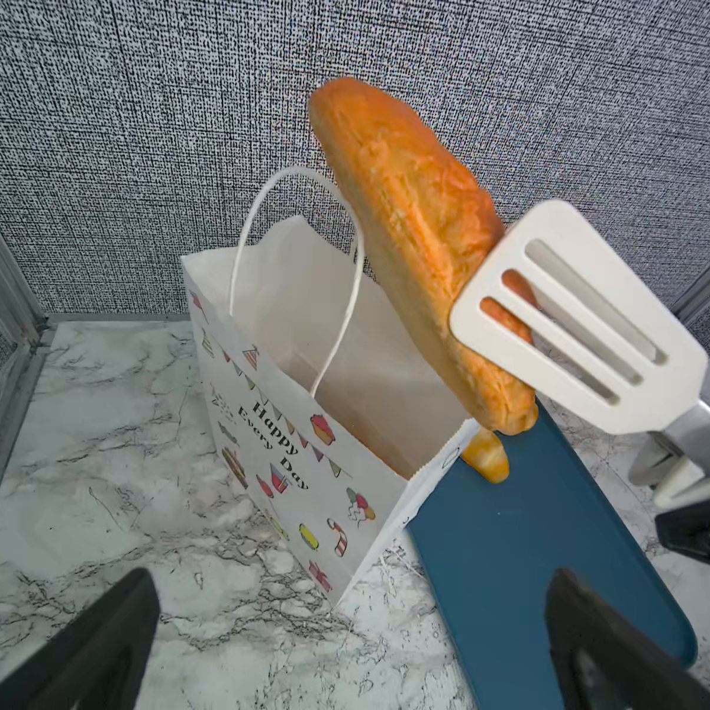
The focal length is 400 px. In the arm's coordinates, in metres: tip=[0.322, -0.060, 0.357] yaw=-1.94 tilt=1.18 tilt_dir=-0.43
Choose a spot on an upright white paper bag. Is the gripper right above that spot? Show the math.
Upright white paper bag: at (273, 418)
Where the gripper would land: (283, 691)
Gap right in the picture ≈ -0.029 m
Gap up in the picture ≈ 0.138 m
Picture right, in the arm's axes = (cos(yaw), sin(yaw)) = (cos(-1.94), sin(-1.94)) = (-0.361, -0.933)
Picture up, in the arm's axes = (-sin(yaw), cos(yaw)) = (0.933, -0.361)
Move = gap right · picture right + gap up · picture up = -0.029 · (-0.361, -0.933) + 0.138 · (0.933, -0.361) = (0.139, -0.023) m
Goal = tip + move = (0.322, -0.060) + (0.139, -0.023) = (0.461, -0.083) m
Length of the move = √(0.139² + (-0.023)²) = 0.141 m
Lined up (within 0.02 m)? 0.141 ≥ 0.02, so no
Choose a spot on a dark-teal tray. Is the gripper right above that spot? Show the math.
Dark-teal tray: at (512, 554)
Where the gripper would land: (283, 691)
Gap right in the picture ≈ 0.251 m
Gap up in the picture ≈ 0.119 m
Picture right, in the arm's axes = (cos(yaw), sin(yaw)) = (cos(-1.94), sin(-1.94)) = (-0.361, -0.933)
Picture up, in the arm's axes = (-sin(yaw), cos(yaw)) = (0.933, -0.361)
Move = gap right · picture right + gap up · picture up = 0.251 · (-0.361, -0.933) + 0.119 · (0.933, -0.361) = (0.020, -0.277) m
Goal = tip + move = (0.322, -0.060) + (0.020, -0.277) = (0.342, -0.337) m
Length of the move = √(0.020² + (-0.277)²) = 0.278 m
Lined up (within 0.02 m)? 0.278 ≥ 0.02, so no
